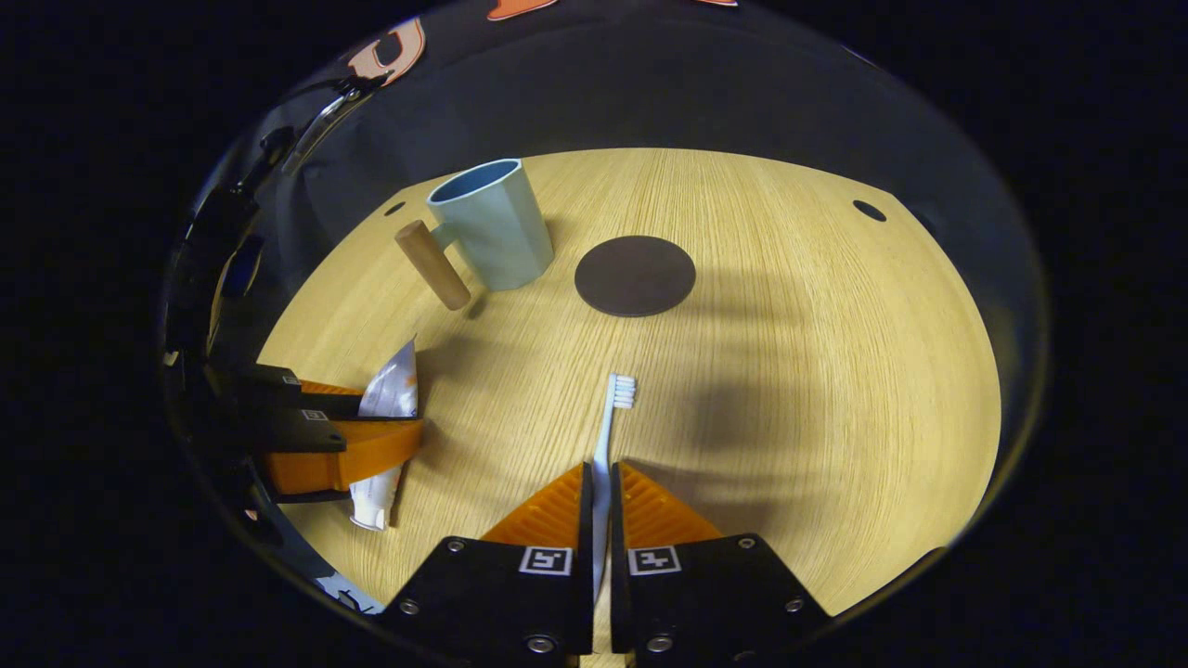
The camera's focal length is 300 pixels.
1. How wide does the hand have to open to take the dark round coaster?
(A) 9.3 cm
(B) 4.4 cm
A
2. Estimate the camera's range to the dark round coaster.
(A) 35.3 cm
(B) 22.0 cm
B
3. depth of the cup
(A) 28.6 cm
(B) 17.1 cm
B
4. Need depth of the white toothbrush from the camera.
(A) 17.1 cm
(B) 103.8 cm
(C) 31.2 cm
(D) 56.9 cm
A
